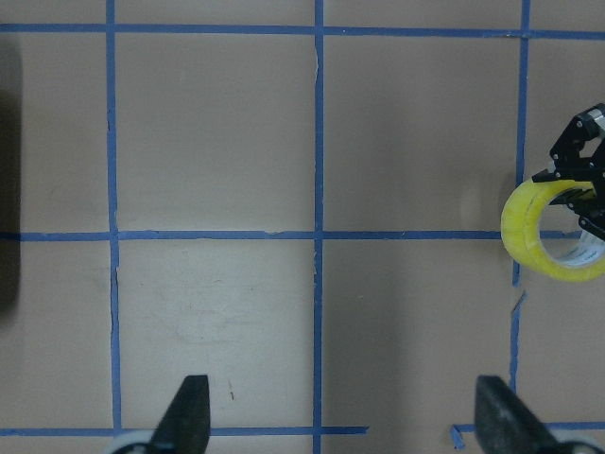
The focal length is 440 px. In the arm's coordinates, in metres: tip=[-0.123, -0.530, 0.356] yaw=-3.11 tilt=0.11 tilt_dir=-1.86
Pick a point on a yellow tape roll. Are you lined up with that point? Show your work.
Yellow tape roll: pixel (582, 264)
Going straight down, the gripper lands at: (308, 273)
Error right in the image ~ 0.276 m
Error up in the image ~ 0.011 m
Image right, in the arm's axes = (cos(yaw), sin(yaw)) = (cos(-3.11), sin(-3.11)) = (-1.000, -0.032)
Image up, in the arm's axes = (-sin(yaw), cos(yaw)) = (0.032, -1.000)
Move = error right * image right + error up * image up = 0.276 * (-1.000, -0.032) + 0.011 * (0.032, -1.000) = (-0.276, -0.020) m
Target = tip + move = (-0.123, -0.530) + (-0.276, -0.020) = (-0.399, -0.550) m
Distance to move = sqrt((-0.276)**2 + (-0.020)**2) = 0.277 m
Lined up (within 0.02 m)? 0.277 >= 0.02, so no
